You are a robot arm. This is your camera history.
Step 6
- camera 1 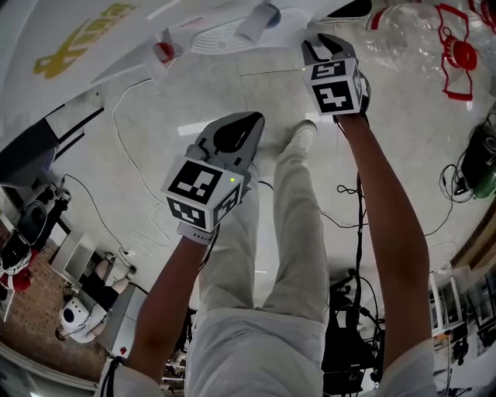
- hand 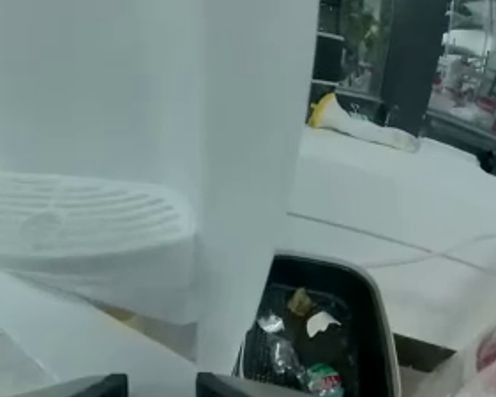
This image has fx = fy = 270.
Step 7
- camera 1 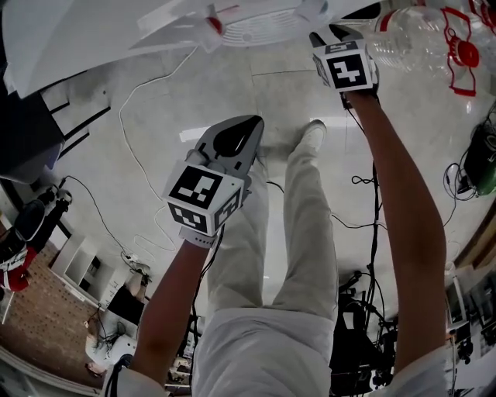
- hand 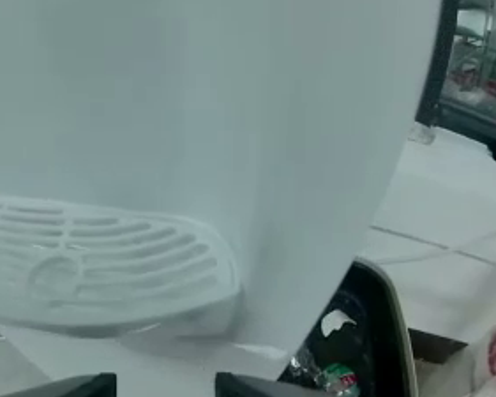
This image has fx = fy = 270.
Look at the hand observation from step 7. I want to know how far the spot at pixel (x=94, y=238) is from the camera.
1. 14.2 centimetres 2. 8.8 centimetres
2.
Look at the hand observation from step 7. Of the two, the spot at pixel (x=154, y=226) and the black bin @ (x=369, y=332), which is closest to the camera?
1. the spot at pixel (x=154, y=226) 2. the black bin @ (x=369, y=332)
1.
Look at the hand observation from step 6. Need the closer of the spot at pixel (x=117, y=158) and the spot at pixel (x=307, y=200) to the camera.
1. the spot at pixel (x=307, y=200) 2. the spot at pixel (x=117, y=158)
2.
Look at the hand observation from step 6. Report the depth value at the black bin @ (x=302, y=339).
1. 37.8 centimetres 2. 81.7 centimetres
1.
